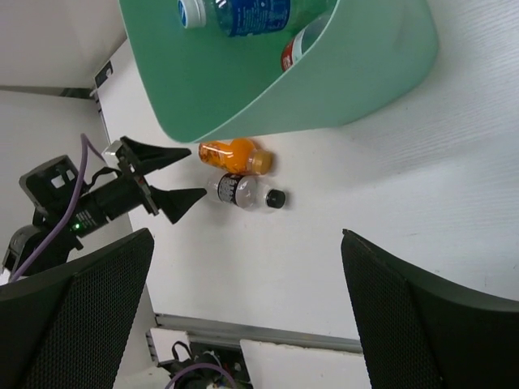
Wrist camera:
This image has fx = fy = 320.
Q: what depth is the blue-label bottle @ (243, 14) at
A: 12.9 in or so.
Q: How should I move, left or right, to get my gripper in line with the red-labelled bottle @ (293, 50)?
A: It's right for the red-labelled bottle @ (293, 50).
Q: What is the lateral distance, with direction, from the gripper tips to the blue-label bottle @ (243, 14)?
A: From here, 0.5 in to the left.
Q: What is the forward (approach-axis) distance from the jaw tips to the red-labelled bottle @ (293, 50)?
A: It's 10.5 in.
